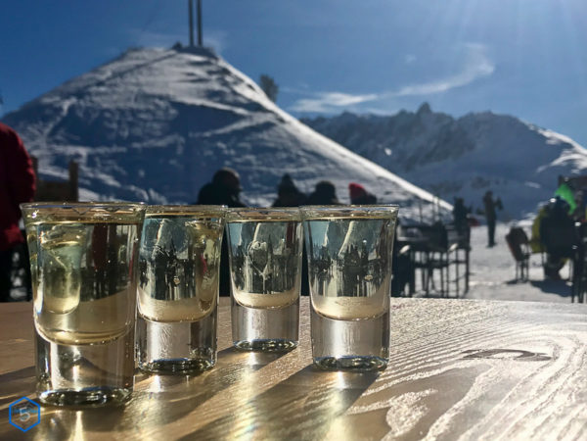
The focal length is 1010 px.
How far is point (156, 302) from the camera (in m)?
0.407
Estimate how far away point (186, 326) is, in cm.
41.1
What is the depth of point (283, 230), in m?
0.459
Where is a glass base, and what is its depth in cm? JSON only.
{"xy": [85, 371], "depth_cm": 35.9}
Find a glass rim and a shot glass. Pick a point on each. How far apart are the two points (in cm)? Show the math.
Glass rim: pixel (82, 212), depth ≈ 36.2 cm
Shot glass: pixel (83, 299), depth ≈ 35.7 cm
Difference across the image ≈ 3.1 cm
Depth difference = 36.2 − 35.7 = 0.5 cm
Distance = √(difference across the image² + depth difference²) = √(3.1² + 0.5²) = 3.1 cm
